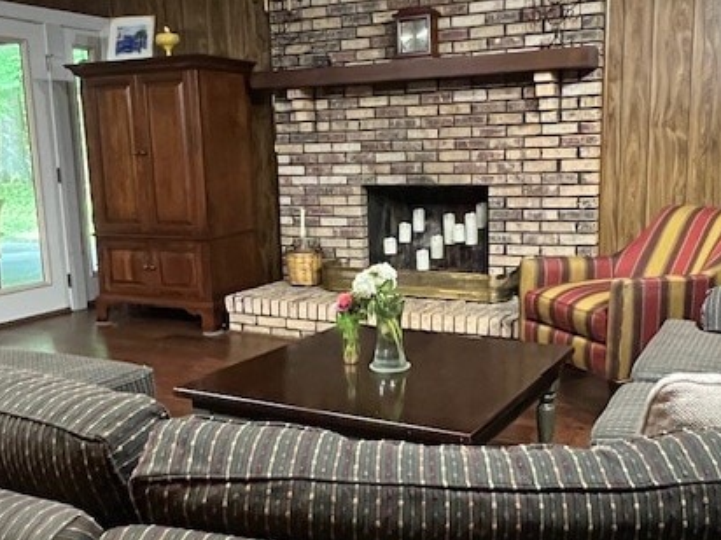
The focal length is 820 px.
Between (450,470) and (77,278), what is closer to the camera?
(450,470)

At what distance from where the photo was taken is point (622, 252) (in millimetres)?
3972

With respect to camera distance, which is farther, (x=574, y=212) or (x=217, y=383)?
(x=574, y=212)

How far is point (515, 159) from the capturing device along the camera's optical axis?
15.3ft

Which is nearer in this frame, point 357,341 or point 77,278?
point 357,341

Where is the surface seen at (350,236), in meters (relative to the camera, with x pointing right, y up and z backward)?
(-0.06, 0.21, -5.26)

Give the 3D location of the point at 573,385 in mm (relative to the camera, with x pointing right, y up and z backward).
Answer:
(989, -537, -3752)

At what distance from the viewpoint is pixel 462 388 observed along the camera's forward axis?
240 centimetres

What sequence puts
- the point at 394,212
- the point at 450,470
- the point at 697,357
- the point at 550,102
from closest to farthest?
the point at 450,470 → the point at 697,357 → the point at 550,102 → the point at 394,212

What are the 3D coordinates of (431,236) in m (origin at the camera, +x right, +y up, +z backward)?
(0.45, 0.21, -5.20)

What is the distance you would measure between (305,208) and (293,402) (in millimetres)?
3160

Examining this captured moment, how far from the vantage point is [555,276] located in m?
3.84

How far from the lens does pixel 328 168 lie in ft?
17.3

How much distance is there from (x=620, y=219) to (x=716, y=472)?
3857 millimetres

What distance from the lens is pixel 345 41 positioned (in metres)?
5.09

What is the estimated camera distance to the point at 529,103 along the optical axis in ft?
15.0

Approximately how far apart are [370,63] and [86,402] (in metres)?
4.01

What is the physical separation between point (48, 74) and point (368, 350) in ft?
12.7

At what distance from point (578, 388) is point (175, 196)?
2.79m

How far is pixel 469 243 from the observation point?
5.05m

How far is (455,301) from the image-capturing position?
4.77m

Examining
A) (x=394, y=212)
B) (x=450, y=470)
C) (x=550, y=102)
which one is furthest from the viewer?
(x=394, y=212)

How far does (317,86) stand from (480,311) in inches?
70.7
